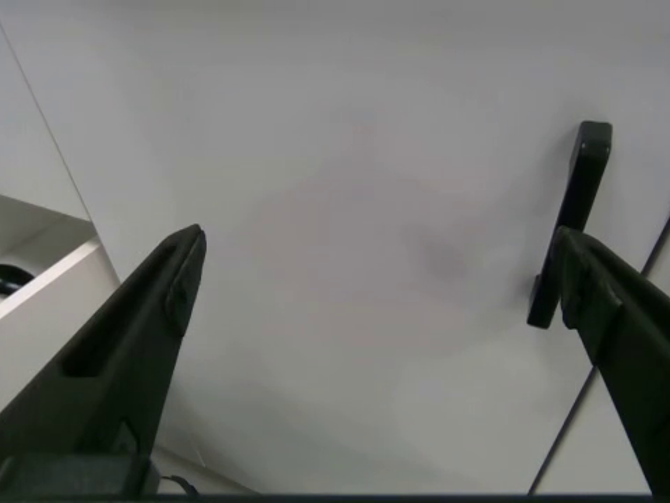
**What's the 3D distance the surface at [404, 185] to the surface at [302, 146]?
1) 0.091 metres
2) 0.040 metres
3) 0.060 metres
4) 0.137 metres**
3

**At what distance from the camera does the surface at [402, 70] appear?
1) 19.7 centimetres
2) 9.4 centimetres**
1

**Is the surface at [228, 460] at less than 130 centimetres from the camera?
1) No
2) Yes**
2

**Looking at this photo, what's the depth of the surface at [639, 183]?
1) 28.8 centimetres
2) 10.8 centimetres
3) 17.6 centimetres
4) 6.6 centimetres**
3

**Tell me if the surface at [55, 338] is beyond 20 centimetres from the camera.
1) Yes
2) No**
1

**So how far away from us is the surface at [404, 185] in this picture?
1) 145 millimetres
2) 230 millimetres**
2

